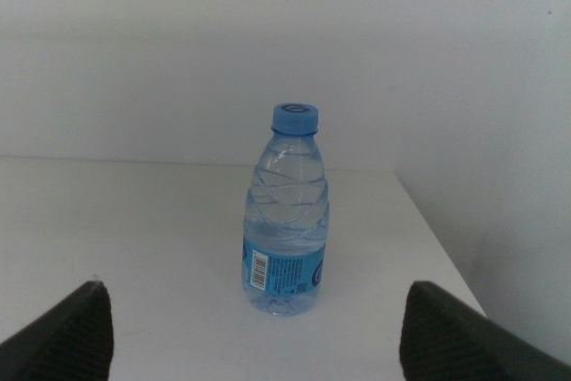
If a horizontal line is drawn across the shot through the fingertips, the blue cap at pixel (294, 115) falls above it.
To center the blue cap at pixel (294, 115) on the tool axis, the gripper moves 3.6 centimetres to the right and 0.9 centimetres up.
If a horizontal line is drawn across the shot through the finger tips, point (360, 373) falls below it.
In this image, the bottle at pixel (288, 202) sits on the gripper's right.
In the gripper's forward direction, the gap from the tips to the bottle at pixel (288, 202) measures 22.2 centimetres.
